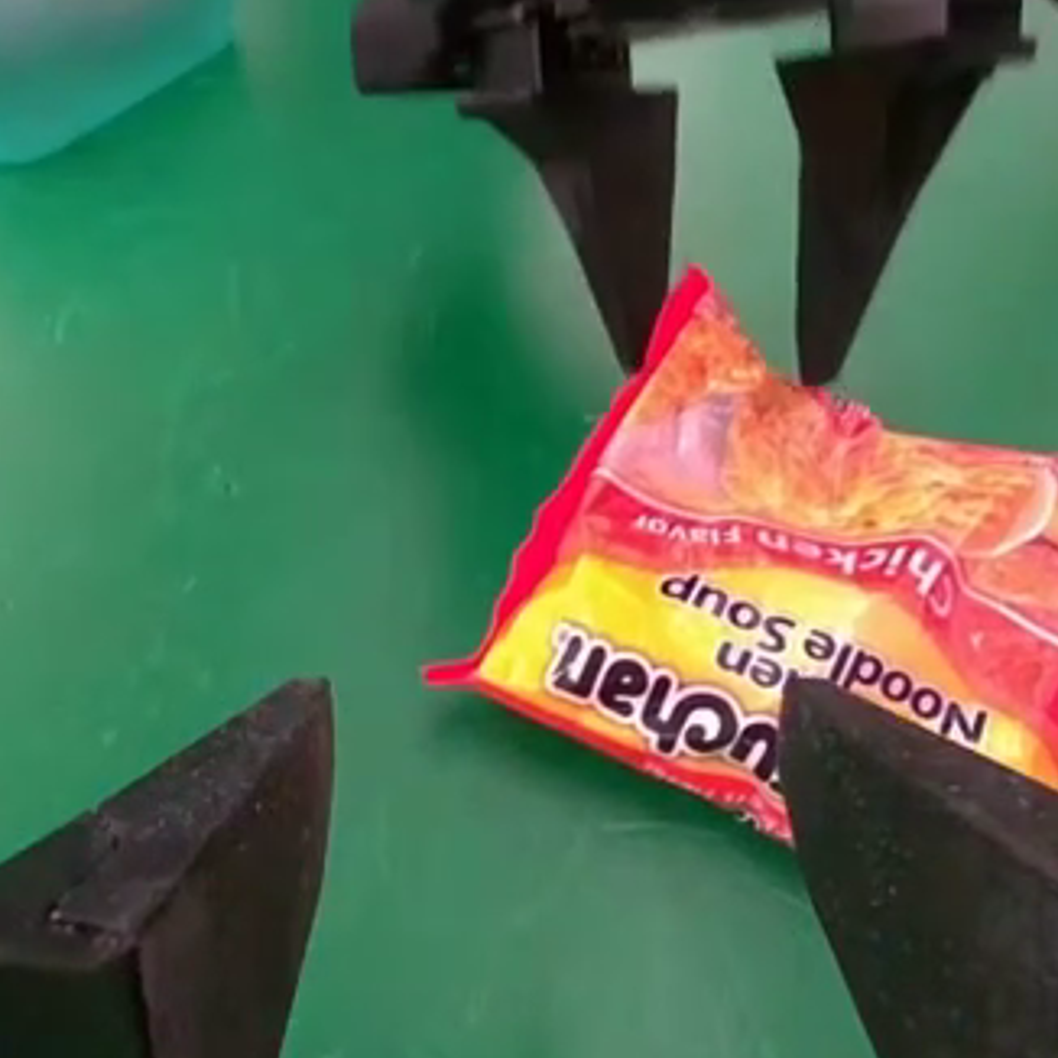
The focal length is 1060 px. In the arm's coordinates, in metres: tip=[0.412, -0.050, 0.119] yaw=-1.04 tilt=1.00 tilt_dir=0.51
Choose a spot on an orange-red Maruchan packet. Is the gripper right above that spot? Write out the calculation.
Orange-red Maruchan packet: at (774, 543)
Spot straight below the gripper: (506, 1009)
Offset right in the image: about 0.057 m
Offset up in the image: about 0.081 m
Image right, in the arm's axes = (cos(yaw), sin(yaw)) = (cos(-1.04), sin(-1.04)) = (0.506, -0.862)
Image up, in the arm's axes = (-sin(yaw), cos(yaw)) = (0.862, 0.506)
Move = offset right * image right + offset up * image up = 0.057 * (0.506, -0.862) + 0.081 * (0.862, 0.506) = (0.099, -0.008) m
Goal = tip + move = (0.412, -0.050) + (0.099, -0.008) = (0.511, -0.058) m
Distance to move = sqrt(0.099^2 + (-0.008)^2) = 0.099 m
Lined up (within 0.02 m)? 0.099 >= 0.02, so no
